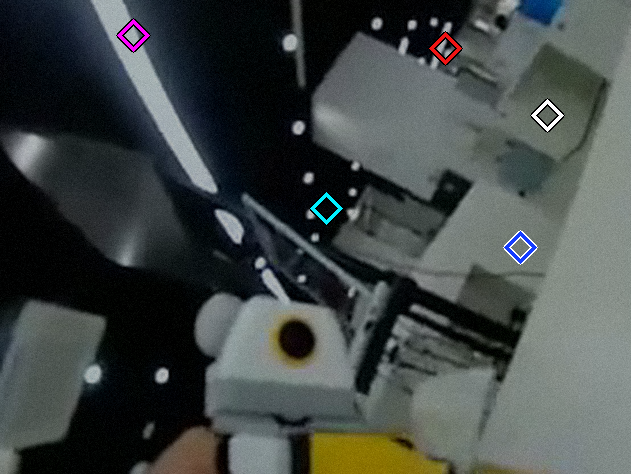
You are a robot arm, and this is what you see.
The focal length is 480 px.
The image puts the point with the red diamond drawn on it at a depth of 4.87 meters.
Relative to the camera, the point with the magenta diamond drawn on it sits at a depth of 2.05 meters.
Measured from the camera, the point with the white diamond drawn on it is 3.24 meters away.
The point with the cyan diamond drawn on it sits 5.45 meters from the camera.
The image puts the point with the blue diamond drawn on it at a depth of 1.96 meters.
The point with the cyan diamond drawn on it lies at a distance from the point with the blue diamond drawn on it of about 3.59 meters.
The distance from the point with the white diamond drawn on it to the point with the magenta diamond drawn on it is 2.91 meters.
